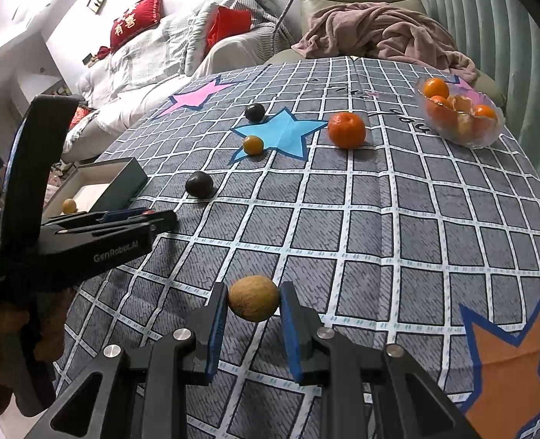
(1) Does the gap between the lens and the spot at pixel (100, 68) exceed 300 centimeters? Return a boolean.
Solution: False
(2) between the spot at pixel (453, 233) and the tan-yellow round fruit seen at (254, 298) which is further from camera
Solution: The spot at pixel (453, 233).
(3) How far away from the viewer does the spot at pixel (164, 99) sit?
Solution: 52.8 centimeters.
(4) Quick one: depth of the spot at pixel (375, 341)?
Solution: 10.9 centimeters.
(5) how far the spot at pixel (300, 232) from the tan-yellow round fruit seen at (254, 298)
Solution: 7.5 centimeters.
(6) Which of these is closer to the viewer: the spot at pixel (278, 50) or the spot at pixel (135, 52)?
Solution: The spot at pixel (278, 50).
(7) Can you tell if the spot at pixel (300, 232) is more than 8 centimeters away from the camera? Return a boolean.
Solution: True
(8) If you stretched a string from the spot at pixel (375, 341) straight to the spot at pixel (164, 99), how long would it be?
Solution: 66.5 centimeters.
